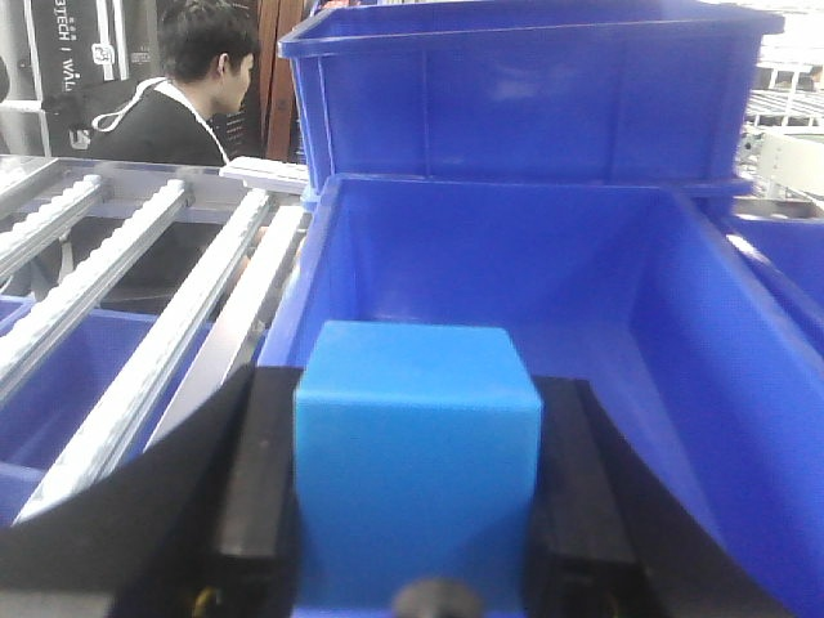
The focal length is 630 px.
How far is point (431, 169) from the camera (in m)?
0.655
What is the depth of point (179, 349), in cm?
71.8
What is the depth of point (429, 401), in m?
0.087
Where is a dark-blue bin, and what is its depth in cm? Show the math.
Pixel: (605, 90)
Edges: (297, 97), (748, 88)
Size in pixels = sqrt((748 - 297)**2 + (97 - 88)**2) = 451 px
Real size ~ 42.8 cm
Depth = focal length * real size / size in pixels = 630 * 42.8 / 451 = 59.8 cm
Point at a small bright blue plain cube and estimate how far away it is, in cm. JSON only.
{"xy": [419, 417], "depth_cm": 8.7}
